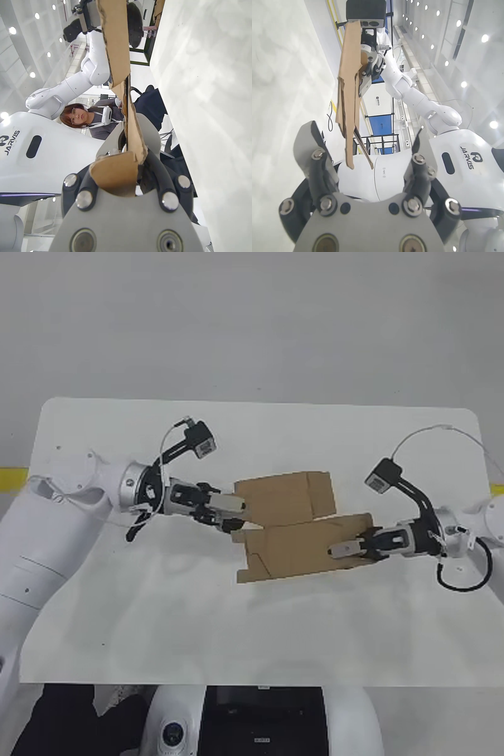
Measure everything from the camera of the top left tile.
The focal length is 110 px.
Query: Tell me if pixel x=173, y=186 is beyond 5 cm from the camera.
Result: yes
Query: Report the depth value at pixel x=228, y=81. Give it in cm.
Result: about 18.8 cm
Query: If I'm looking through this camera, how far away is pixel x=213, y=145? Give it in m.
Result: about 0.230 m
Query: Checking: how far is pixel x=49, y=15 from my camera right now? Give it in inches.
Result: about 167.4 in
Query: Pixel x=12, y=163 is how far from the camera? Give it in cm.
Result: about 29.3 cm
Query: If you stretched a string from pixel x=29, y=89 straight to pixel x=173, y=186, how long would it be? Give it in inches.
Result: about 220.1 in
